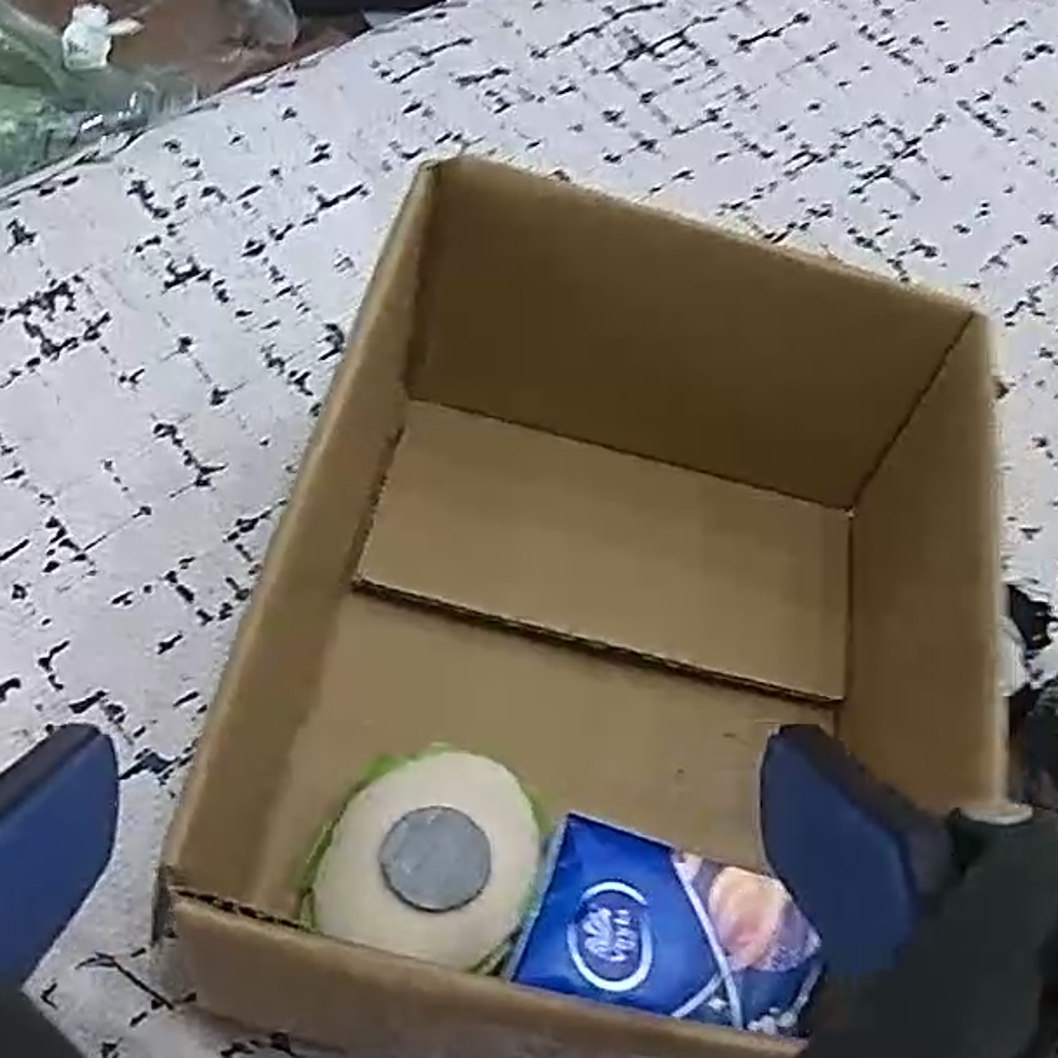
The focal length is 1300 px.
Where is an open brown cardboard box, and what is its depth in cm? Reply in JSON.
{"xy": [641, 495], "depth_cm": 37.1}
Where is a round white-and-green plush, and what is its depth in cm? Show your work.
Position in the image: (432, 857)
Edge pixels: (331, 824), (538, 883)
Span in pixels = √((538 − 331)² + (883 − 824)²) = 215 px
Actual span ≈ 4.8 cm
Distance from the camera = focal length × actual span / span in pixels = 1300 × 4.8 / 215 = 29.0 cm
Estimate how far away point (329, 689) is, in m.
0.33
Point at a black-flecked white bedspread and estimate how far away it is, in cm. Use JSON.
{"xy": [40, 390], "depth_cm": 36.4}
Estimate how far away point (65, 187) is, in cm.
40.2
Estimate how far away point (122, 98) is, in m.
1.06
